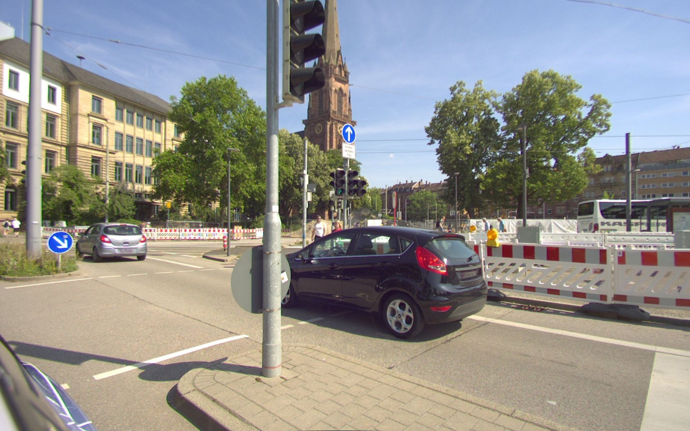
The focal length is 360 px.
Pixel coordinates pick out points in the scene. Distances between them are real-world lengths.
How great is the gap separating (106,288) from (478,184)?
46835mm

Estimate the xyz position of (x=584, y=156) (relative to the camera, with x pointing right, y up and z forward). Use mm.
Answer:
(32293, 7454, 47358)

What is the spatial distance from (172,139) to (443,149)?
1807 inches

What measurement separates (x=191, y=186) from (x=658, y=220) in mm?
44653

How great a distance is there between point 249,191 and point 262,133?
45.0m

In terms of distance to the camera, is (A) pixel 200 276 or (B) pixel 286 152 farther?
(B) pixel 286 152

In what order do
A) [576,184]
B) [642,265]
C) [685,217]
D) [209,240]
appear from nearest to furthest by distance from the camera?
[642,265]
[685,217]
[209,240]
[576,184]

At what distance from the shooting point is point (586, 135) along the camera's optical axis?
43.6 m

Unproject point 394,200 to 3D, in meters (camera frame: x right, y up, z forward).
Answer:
(3.71, 0.90, 24.33)

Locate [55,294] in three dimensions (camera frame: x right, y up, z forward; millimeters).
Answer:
(-5833, -1609, 7370)

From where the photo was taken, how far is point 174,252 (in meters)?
19.4

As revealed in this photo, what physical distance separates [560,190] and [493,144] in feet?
30.1

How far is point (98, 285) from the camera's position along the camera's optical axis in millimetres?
8365

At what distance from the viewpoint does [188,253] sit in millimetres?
19311

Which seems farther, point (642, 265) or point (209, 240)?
point (209, 240)

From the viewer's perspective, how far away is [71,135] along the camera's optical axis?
47.7 meters

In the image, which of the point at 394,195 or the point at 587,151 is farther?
the point at 587,151

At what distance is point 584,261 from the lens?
621cm

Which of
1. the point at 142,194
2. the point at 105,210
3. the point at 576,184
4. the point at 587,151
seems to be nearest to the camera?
the point at 105,210

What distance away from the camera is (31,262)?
9486mm

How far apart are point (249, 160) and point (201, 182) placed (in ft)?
22.1

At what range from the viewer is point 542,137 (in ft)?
141

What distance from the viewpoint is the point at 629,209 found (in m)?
22.5
